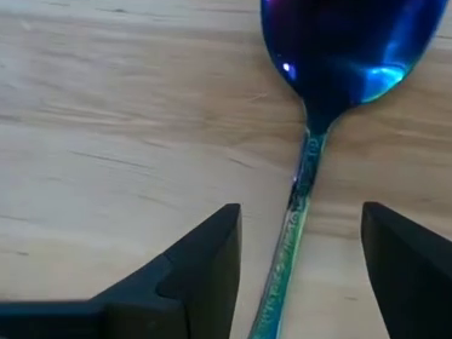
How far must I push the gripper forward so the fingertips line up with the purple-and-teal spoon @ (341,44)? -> 1.0 centimetres
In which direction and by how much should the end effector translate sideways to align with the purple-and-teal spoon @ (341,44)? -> Right: 0.8 centimetres
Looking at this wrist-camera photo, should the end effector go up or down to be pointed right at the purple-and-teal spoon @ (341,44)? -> Up
